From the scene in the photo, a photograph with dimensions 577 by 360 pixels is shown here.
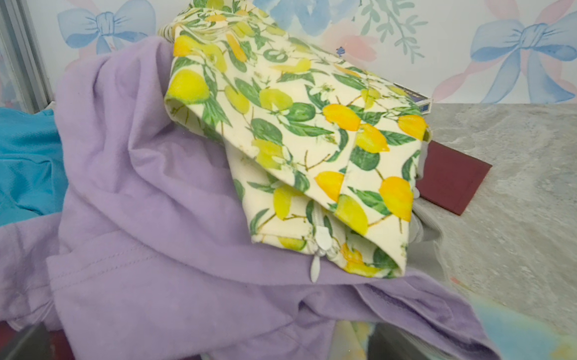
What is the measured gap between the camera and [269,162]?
16.5 centimetres

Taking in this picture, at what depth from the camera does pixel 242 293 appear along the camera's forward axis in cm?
18.6

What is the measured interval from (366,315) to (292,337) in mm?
42

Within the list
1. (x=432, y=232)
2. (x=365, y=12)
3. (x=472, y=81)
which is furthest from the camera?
(x=472, y=81)

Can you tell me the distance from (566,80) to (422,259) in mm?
462

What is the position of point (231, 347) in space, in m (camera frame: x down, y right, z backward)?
(0.083, -0.032, -0.183)

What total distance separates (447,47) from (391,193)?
1.289 feet

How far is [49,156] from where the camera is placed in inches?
9.16

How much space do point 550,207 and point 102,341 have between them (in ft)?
1.233

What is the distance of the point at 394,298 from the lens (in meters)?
0.200

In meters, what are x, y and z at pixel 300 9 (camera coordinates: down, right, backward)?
(-0.213, 0.014, -0.442)

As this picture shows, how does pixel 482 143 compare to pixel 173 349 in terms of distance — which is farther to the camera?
pixel 482 143

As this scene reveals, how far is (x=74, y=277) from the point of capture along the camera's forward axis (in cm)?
16.2

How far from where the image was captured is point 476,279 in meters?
0.282

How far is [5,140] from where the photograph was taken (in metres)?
0.238

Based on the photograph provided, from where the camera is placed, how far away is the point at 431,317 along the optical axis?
7.69 inches

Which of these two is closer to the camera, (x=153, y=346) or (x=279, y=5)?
(x=153, y=346)

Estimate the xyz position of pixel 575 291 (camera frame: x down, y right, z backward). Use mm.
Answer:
(68, 188, -288)

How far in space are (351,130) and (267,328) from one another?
115 mm

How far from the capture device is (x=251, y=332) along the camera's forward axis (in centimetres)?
18.8

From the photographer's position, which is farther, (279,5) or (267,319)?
(279,5)

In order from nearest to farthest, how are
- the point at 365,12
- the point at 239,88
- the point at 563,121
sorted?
the point at 239,88 → the point at 365,12 → the point at 563,121

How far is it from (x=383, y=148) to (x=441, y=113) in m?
0.322
